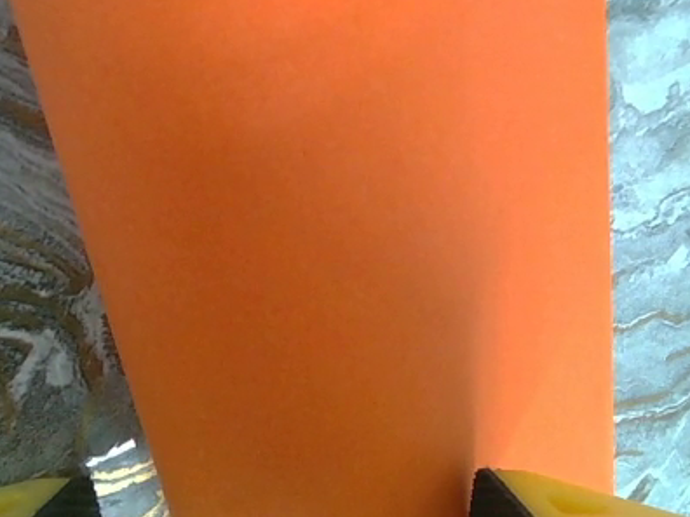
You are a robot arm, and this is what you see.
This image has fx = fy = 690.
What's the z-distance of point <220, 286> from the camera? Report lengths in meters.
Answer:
~0.083m
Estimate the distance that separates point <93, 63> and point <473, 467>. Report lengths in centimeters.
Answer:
~8.3cm
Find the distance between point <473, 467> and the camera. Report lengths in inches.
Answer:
~4.4in
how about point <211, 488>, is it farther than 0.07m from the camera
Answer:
Yes
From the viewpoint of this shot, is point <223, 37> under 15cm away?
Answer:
Yes
